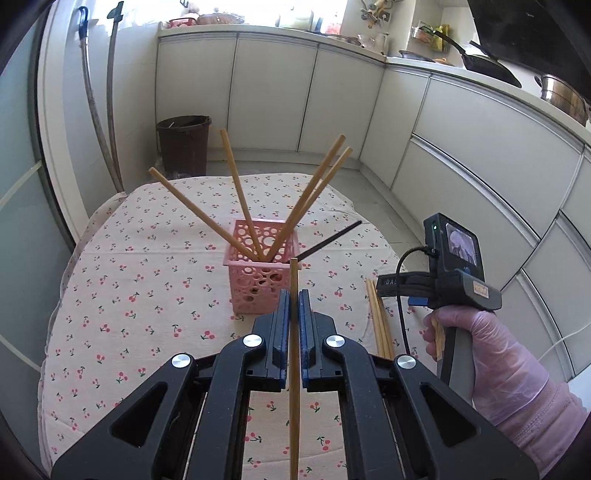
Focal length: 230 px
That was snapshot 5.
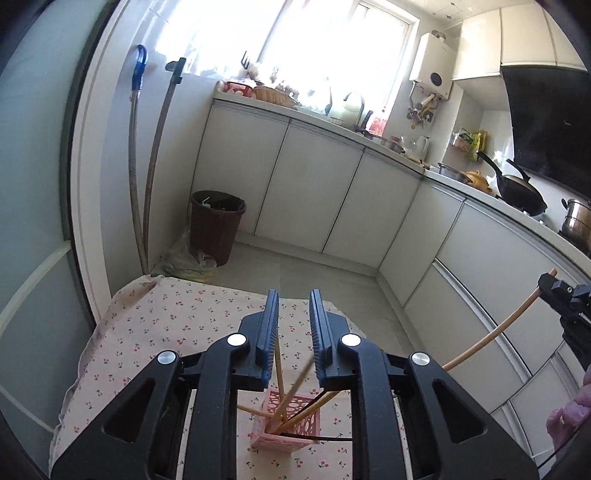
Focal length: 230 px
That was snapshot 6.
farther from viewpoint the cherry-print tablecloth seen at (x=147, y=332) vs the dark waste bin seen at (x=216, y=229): the dark waste bin
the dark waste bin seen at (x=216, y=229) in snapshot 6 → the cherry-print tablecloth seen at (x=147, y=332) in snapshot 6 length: 61.2 centimeters
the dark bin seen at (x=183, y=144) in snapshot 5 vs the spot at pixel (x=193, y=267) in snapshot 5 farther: the dark bin seen at (x=183, y=144) in snapshot 5
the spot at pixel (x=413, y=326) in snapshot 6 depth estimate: 94.0 centimeters
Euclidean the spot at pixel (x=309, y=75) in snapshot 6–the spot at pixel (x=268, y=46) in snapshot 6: 41.6 centimeters
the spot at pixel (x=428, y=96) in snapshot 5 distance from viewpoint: 70.5 centimeters
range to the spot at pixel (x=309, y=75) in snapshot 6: 139.7 centimeters
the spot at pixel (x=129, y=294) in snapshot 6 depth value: 42.1 centimeters
